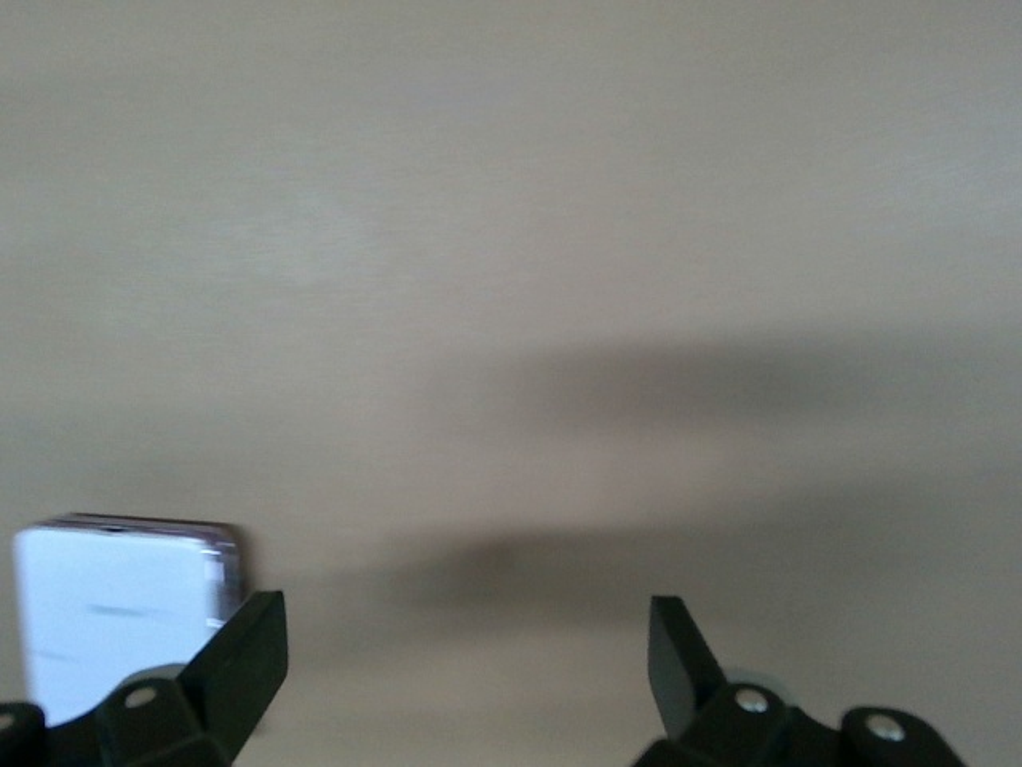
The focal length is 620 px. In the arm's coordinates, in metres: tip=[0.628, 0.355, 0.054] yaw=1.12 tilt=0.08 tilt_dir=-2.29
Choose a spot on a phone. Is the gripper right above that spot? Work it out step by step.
Phone: at (110, 615)
Going straight down, the gripper lands at: (497, 536)
Error right in the image ≈ -0.137 m
Error up in the image ≈ -0.025 m
Image right, in the arm's axes = (cos(yaw), sin(yaw)) = (cos(1.12), sin(1.12)) = (0.436, 0.900)
Image up, in the arm's axes = (-sin(yaw), cos(yaw)) = (-0.900, 0.436)
Move = error right × image right + error up × image up = -0.137 × (0.436, 0.900) + (-0.025) × (-0.900, 0.436) = (-0.037, -0.134) m
New position = tip + move = (0.628, 0.355) + (-0.037, -0.134) = (0.591, 0.221) m
Distance to move = √((-0.037)² + (-0.134)²) = 0.139 m
Lined up (within 0.02 m)? 0.139 ≥ 0.02, so no
